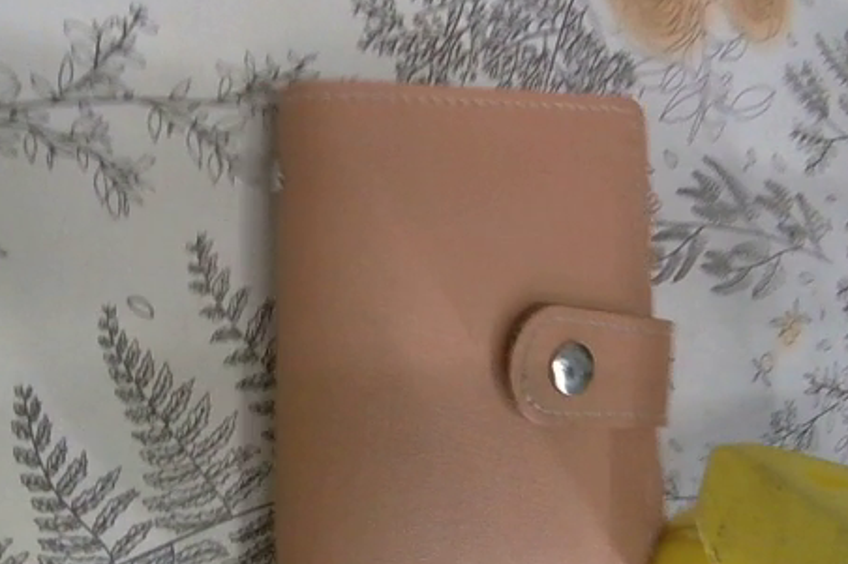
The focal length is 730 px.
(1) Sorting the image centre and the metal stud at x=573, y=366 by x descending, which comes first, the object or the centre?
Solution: the object
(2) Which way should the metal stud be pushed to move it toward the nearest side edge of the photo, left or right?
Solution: right
